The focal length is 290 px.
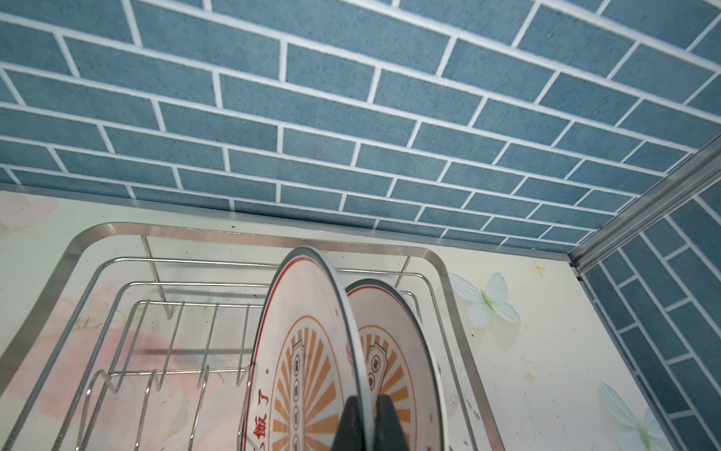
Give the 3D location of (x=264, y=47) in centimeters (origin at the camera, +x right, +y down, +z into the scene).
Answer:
(-9.0, -15.5, 28.4)

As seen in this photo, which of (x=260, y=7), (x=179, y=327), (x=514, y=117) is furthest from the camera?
(x=514, y=117)

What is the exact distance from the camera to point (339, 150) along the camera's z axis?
0.37 m

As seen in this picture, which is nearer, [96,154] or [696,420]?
[96,154]

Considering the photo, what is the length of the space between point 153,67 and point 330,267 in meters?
0.30

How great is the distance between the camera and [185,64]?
29.0 centimetres

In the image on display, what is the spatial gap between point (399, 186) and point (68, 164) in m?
0.41

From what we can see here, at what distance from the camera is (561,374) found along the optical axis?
372 millimetres

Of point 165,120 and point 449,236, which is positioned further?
point 449,236

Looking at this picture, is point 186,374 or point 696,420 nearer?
point 186,374

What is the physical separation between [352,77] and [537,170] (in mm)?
290

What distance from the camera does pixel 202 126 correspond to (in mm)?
335

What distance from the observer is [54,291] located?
19.5 cm

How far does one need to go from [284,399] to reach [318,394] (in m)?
0.04

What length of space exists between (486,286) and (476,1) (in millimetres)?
337

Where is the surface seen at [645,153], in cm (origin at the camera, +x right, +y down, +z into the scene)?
(40.3, -9.4, 40.5)

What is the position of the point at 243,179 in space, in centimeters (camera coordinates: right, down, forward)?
(-15.5, -5.6, 39.1)

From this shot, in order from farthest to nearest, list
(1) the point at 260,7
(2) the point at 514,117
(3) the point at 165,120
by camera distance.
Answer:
1. (2) the point at 514,117
2. (3) the point at 165,120
3. (1) the point at 260,7

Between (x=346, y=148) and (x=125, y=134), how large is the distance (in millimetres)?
251

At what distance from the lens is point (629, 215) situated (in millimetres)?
487

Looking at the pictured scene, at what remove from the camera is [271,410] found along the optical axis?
0.18 m

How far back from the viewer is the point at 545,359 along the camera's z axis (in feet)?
1.25

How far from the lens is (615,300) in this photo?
0.50 meters
